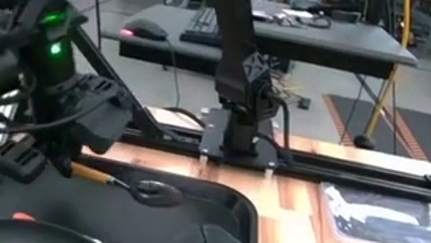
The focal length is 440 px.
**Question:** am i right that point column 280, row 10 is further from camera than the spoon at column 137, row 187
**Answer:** Yes

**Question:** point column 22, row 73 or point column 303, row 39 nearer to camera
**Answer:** Point column 22, row 73

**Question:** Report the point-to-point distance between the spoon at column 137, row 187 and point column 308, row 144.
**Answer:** 369 mm

